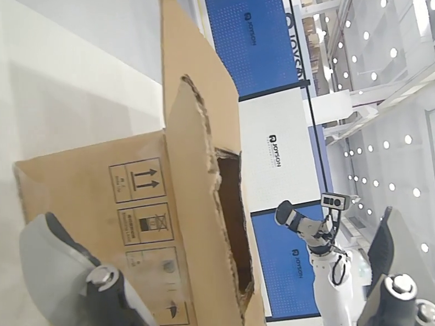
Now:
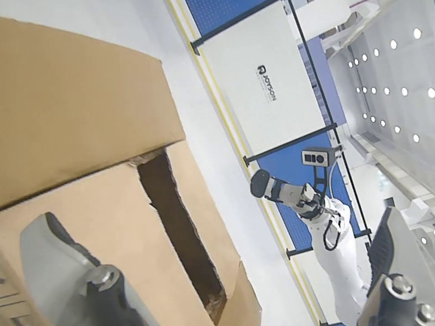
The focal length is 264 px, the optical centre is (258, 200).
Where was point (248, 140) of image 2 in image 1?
[249, 197]
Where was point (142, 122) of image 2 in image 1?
[225, 127]
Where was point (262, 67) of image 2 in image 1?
[273, 136]
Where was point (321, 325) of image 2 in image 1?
out of view
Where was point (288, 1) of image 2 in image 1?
[306, 90]
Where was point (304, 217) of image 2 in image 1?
[314, 252]
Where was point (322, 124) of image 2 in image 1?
[318, 197]
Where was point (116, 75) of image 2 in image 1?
[221, 87]
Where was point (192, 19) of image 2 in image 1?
hidden
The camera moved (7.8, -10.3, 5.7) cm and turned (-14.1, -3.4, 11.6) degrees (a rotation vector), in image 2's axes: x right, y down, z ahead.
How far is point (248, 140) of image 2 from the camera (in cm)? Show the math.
Match in image 1: (249, 197)
Lens distortion: small
Without the rotation = (249, 197) rotated by (14.1, 3.4, -11.6) degrees = (257, 131)
Shift in x = 257 - 248 = 9 px, too small to triangulate
Estimated depth ≈ 308.5 cm
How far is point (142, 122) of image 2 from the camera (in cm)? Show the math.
Match in image 1: (225, 127)
Lens distortion: small
Without the rotation = (225, 127) rotated by (14.1, 3.4, -11.6) degrees = (216, 59)
Shift in x = 216 - 142 = 74 px
Pixels from centre = 216 - 258 = -42 px
Depth = (focal length × move right - pixels from centre × move ahead) / shift = (264 × 7.8 - (-42) × 5.7) / 74 = (2059.2 - (-239.4)) / 74 = 2298.6 / 74 = 31.1 cm
